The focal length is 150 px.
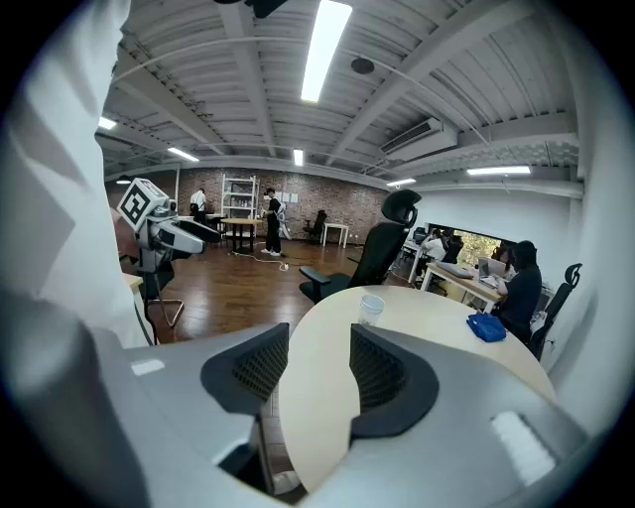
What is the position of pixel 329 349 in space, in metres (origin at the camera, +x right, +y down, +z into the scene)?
(0.030, 0.266, 0.364)

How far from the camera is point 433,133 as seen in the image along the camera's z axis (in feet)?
5.377

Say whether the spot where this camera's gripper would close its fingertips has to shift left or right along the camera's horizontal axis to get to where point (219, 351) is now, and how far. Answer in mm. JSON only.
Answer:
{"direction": "left", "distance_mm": 41}

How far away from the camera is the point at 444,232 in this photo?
3.723m

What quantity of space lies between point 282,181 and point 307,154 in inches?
47.78

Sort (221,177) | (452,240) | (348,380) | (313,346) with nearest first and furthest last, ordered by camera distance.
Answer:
(348,380), (313,346), (452,240), (221,177)

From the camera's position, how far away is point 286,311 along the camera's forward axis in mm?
1624

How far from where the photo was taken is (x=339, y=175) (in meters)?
4.818

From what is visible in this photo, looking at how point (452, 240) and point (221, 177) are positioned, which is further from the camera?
point (221, 177)

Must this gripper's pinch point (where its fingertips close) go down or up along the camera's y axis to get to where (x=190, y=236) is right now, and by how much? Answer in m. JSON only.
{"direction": "up", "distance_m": 0.077}

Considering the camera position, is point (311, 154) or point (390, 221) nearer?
point (390, 221)

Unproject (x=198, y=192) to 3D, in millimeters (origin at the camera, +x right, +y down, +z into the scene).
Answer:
(-3707, -1815, 3733)

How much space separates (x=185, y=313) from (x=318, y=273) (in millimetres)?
1527

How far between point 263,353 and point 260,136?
14.575 feet

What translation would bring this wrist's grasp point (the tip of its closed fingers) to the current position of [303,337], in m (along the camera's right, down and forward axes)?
(-0.039, 0.194, 0.288)

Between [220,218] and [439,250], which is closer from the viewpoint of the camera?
[439,250]

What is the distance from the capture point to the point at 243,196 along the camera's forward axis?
432.6 centimetres

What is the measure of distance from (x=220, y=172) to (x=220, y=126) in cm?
200.9

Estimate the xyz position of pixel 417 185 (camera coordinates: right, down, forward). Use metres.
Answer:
(3.331, -2.264, 4.319)

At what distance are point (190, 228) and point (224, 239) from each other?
15.015 feet

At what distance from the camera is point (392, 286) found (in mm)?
800

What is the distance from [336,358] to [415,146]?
3.376 meters

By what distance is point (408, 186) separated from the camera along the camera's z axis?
4.740 metres

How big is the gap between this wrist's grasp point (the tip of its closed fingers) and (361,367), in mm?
53

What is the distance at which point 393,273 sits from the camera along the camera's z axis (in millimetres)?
3342

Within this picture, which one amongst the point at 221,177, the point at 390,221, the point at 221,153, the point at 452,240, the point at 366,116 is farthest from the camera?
the point at 221,177

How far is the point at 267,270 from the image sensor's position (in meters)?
2.600
